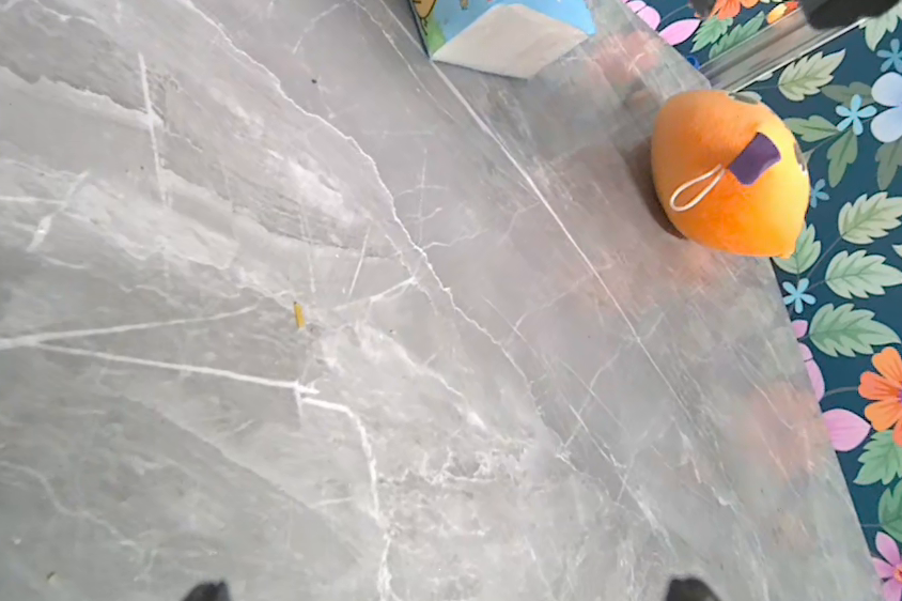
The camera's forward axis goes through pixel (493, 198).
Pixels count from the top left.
Where is the orange plush toy located with respect to the camera? Answer as x, y, z in inches, with axes x right, y down, z forward.
(6.9, -1.0, 18.2)
